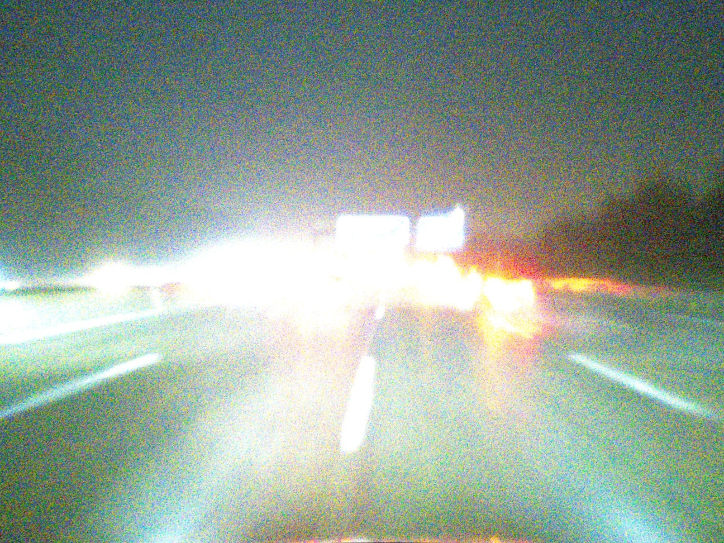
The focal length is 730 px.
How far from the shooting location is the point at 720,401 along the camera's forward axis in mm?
8631

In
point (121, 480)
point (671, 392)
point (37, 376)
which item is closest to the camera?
point (121, 480)

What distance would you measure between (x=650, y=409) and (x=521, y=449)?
2440 mm

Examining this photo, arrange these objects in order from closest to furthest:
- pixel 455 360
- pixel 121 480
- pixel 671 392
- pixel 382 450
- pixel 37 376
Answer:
pixel 121 480 → pixel 382 450 → pixel 671 392 → pixel 37 376 → pixel 455 360

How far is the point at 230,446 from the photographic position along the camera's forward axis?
624 cm

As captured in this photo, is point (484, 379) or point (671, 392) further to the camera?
point (484, 379)

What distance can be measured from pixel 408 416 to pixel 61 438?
333 cm

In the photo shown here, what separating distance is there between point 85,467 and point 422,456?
8.65 ft

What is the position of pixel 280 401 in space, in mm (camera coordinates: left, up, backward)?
(937, -1416, -8424)

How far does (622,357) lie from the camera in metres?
13.4

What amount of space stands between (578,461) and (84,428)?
179 inches

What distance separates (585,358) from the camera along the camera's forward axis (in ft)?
43.4

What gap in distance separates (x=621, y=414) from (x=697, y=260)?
45.4 meters

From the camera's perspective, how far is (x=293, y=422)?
23.6 feet

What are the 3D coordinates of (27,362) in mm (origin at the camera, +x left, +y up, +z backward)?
(5273, -1371, -11707)

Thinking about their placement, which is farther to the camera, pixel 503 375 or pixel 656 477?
pixel 503 375

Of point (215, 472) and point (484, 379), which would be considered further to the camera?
point (484, 379)

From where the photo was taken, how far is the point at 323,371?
11.0 m

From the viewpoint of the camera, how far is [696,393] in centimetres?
913

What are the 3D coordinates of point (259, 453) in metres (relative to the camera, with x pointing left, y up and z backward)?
(0.84, -1.42, -6.03)

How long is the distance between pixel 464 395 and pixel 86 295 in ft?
54.5

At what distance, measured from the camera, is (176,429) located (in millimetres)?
6999

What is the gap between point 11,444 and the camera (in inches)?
256
